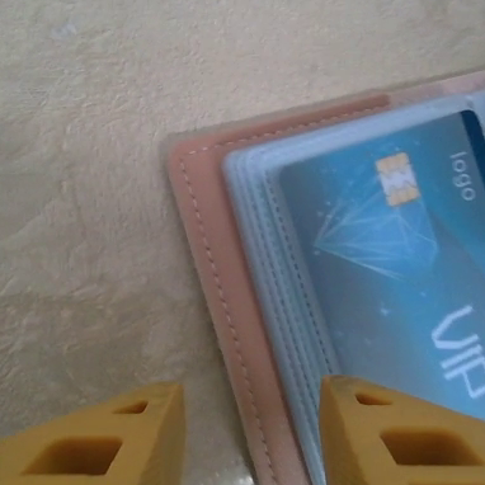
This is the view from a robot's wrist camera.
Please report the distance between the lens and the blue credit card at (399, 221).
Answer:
0.111 m
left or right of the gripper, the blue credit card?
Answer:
Right
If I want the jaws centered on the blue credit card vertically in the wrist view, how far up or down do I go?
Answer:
0.023 m up
